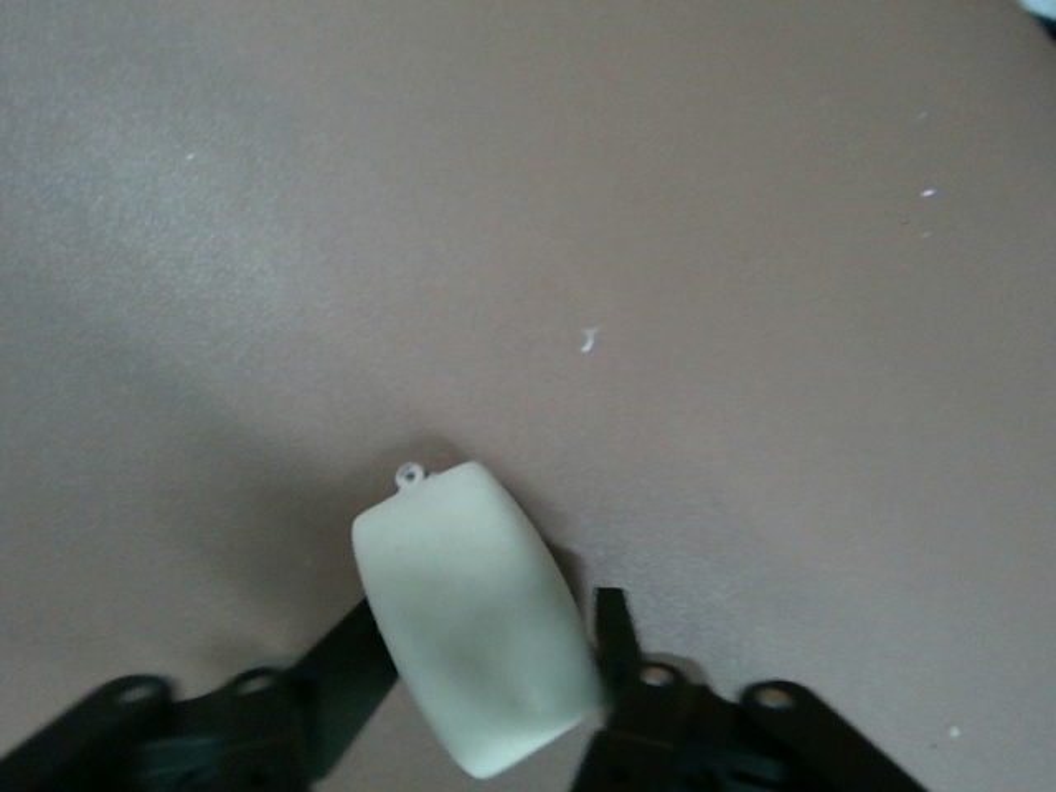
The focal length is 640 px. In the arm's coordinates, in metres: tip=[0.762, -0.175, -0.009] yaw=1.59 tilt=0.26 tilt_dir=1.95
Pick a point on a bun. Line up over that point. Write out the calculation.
Bun: at (474, 617)
Where the gripper would land: (493, 644)
Error right in the image ≈ -0.010 m
Error up in the image ≈ 0.020 m
Image right, in the arm's axes = (cos(yaw), sin(yaw)) = (cos(1.59), sin(1.59)) = (-0.019, 1.000)
Image up, in the arm's axes = (-sin(yaw), cos(yaw)) = (-1.000, -0.019)
Move = error right × image right + error up × image up = -0.010 × (-0.019, 1.000) + 0.020 × (-1.000, -0.019) = (-0.020, -0.010) m
New position = tip + move = (0.762, -0.175) + (-0.020, -0.010) = (0.742, -0.185) m
Length of the move = √((-0.020)² + (-0.010)²) = 0.022 m
Already lined up (within 0.02 m)? 0.022 ≥ 0.02, so no
